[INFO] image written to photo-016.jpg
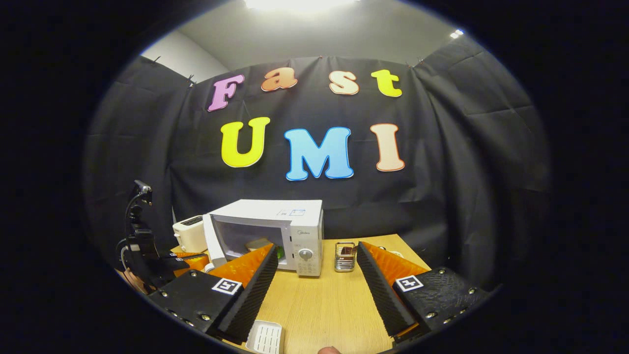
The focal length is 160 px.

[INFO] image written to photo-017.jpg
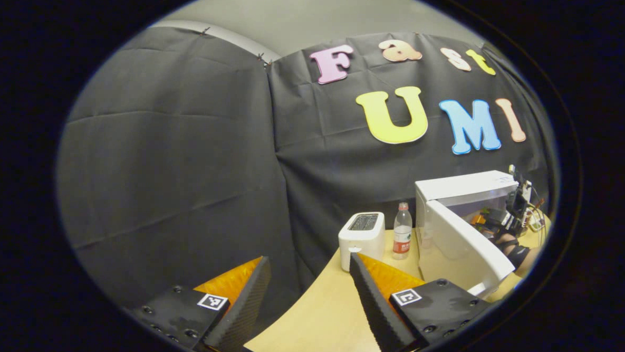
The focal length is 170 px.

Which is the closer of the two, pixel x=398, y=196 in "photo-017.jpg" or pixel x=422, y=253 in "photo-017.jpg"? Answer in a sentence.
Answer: Of the two, pixel x=398, y=196 in "photo-017.jpg" and pixel x=422, y=253 in "photo-017.jpg", the one nearest the camera is pixel x=422, y=253 in "photo-017.jpg".
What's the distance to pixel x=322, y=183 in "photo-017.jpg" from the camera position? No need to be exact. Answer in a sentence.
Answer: Relative to the camera, pixel x=322, y=183 in "photo-017.jpg" sits at a depth of 90 cm.
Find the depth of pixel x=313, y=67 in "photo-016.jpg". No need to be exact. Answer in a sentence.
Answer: The image puts pixel x=313, y=67 in "photo-016.jpg" at a depth of 80 cm.
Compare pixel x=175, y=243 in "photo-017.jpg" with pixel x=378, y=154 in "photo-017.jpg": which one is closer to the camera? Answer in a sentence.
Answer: Of pixel x=175, y=243 in "photo-017.jpg" and pixel x=378, y=154 in "photo-017.jpg", the shallower in depth is pixel x=175, y=243 in "photo-017.jpg".
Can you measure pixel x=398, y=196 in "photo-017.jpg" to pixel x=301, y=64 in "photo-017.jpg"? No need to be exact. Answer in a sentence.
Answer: A straight line from pixel x=398, y=196 in "photo-017.jpg" to pixel x=301, y=64 in "photo-017.jpg" would be 113 cm long.
